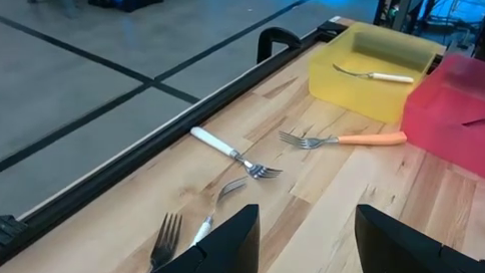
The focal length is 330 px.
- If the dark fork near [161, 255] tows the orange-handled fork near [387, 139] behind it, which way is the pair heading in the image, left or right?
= left
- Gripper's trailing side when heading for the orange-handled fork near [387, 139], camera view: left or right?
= left
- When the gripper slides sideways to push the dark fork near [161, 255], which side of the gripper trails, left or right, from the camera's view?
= right
